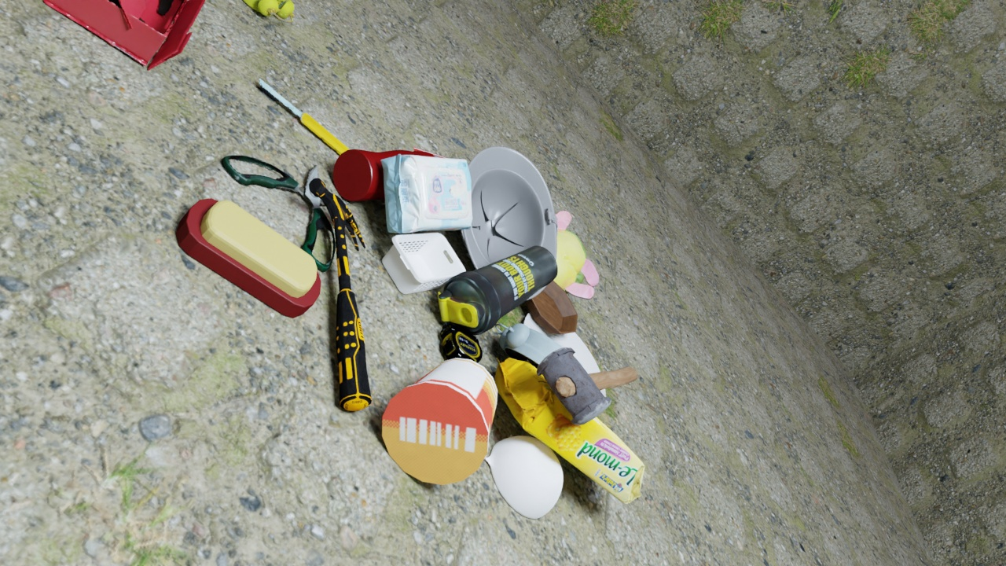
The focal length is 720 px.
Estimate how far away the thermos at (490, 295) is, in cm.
111.2
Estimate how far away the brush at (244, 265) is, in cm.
83.3
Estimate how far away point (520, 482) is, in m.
0.95
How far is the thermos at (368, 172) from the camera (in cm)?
113.6
